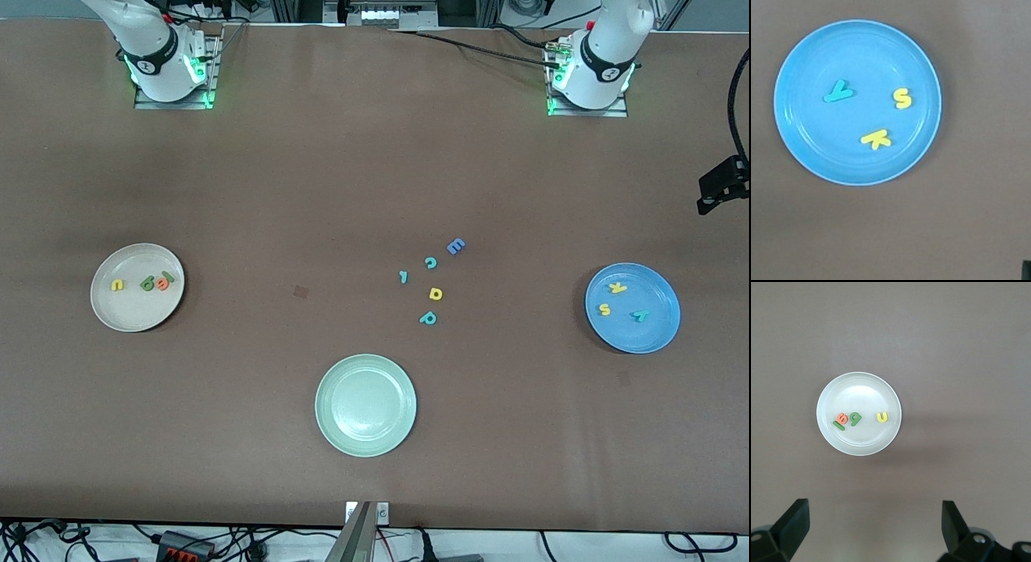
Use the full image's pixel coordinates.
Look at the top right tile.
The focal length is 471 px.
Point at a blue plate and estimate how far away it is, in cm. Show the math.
Position in the image: (806, 140)
Edge pixels: (773, 103), (941, 103)
Apparent span = 941 - 773 = 168 px
Real span ≈ 20.0 cm
Depth = focal length × real span / apparent span = 471 × 20.0 / 168 = 56.1 cm
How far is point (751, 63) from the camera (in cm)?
57.2
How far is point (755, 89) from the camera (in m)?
0.57
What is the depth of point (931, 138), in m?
0.56
